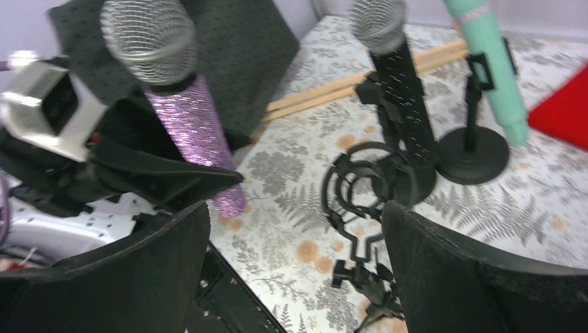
Relative to my fingertips, how far to the side is the purple microphone located at (148,26)? Measure in centimetres. Answer: 8.4 centimetres left
Does the end effector have to travel left to line up with the mint-green microphone located at (480,43)? Return a boolean. Answer: false
would 4 centimetres of forward travel leave the gripper short of the purple microphone located at (148,26)
Return a boolean. Answer: true
From the tips of the fingers, how far forward along the approach axis is the mint-green microphone located at (480,43)? Measure in centimetres. Answer: 23.3 centimetres
